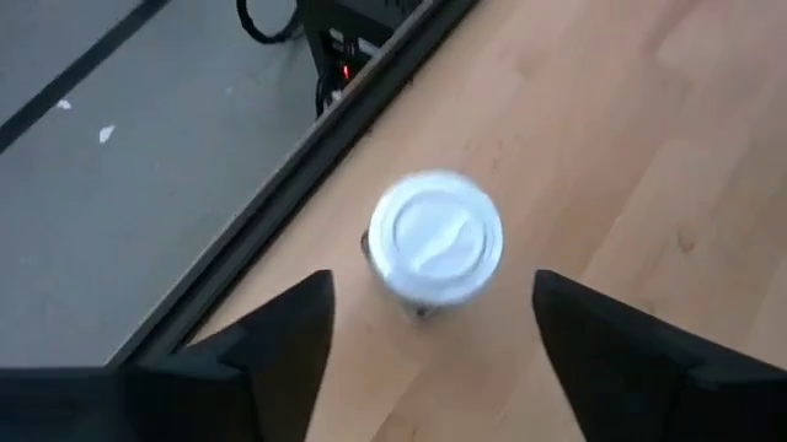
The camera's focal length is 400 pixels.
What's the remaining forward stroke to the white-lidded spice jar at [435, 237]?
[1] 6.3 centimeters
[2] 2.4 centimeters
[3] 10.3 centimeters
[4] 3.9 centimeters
[2]

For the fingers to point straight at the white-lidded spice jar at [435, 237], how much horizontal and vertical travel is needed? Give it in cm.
0.2 centimeters right, then 0.7 centimeters up

